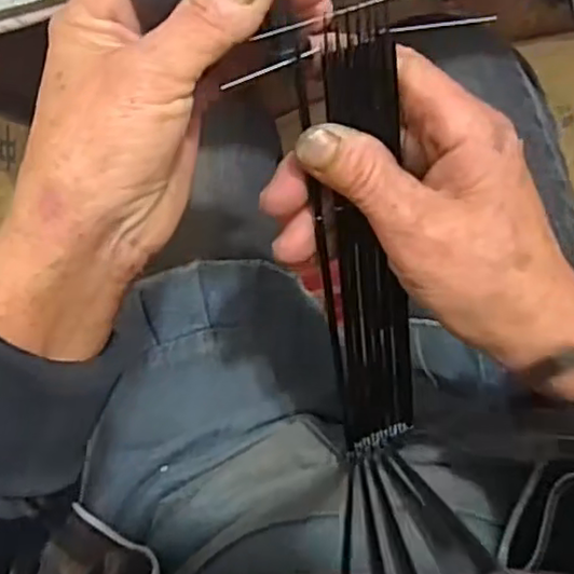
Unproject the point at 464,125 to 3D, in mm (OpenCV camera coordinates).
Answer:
(61, -57, 238)

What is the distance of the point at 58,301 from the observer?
0.770 ft

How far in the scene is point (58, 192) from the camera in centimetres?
21.5

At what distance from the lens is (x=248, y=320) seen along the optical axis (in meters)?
0.49

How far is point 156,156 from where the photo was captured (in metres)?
0.22

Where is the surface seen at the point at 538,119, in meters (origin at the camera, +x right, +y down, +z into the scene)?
(0.164, -0.112, 0.455)

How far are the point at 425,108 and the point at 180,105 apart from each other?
0.09 meters

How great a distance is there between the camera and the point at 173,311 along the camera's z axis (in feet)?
1.56

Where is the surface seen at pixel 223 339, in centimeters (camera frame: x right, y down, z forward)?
(-4.3, 3.1, 47.6)

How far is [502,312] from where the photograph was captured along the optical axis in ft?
0.80

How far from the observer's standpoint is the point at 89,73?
0.22 metres

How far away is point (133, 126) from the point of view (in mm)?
211

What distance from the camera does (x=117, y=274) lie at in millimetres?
241

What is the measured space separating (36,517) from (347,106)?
18.4 centimetres
